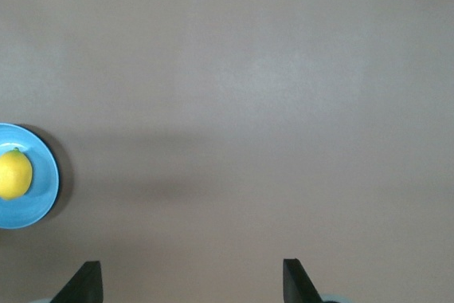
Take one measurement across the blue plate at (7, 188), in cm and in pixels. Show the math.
Real size ~ 20.1 cm
Edge pixels: (7, 123), (7, 228)
Size in the image = 228 - 123 = 105 px
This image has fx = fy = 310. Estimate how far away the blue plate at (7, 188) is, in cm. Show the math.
Distance from the camera = focal length * real size / size in the image = 310 * 20.1 / 105 = 59.3 cm
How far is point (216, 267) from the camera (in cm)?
60.2
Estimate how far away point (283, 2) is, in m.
0.528
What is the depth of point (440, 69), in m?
0.535
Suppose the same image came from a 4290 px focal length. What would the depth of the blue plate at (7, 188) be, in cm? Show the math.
Distance from the camera = focal length * real size / size in the image = 4290 * 20.1 / 105 = 821.2 cm
